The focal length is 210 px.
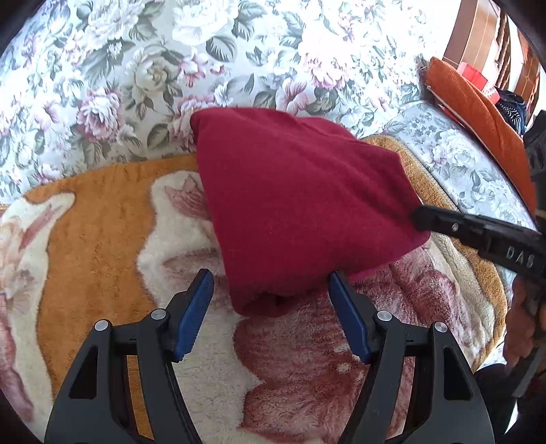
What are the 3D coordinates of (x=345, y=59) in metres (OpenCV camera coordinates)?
(0.140, -0.306, 0.287)

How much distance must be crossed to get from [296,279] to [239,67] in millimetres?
294

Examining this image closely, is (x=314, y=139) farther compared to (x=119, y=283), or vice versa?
(x=314, y=139)

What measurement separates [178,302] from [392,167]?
18.4 cm

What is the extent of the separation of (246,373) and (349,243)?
0.115 meters

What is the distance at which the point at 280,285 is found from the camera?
0.121m

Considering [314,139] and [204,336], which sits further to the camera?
[314,139]

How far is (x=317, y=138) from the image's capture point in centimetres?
19.5

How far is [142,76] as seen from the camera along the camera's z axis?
0.196 meters

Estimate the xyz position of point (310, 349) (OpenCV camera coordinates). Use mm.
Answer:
(31, 97, 140)

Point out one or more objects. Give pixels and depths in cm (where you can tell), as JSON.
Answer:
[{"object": "orange cushion", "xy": [478, 113]}, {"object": "fluffy orange-and-cream floral blanket", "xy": [102, 239], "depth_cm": 16.9}, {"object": "folded dark red fleece garment", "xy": [300, 205], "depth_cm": 14.0}]

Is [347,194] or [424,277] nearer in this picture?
[347,194]

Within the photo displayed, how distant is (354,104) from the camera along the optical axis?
0.327m

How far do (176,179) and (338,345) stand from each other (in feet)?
0.835

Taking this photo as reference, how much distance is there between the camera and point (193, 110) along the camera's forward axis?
0.832ft

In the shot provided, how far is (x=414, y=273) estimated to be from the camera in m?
0.195

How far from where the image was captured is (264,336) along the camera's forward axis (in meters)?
0.142

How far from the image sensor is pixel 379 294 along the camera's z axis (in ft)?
0.580
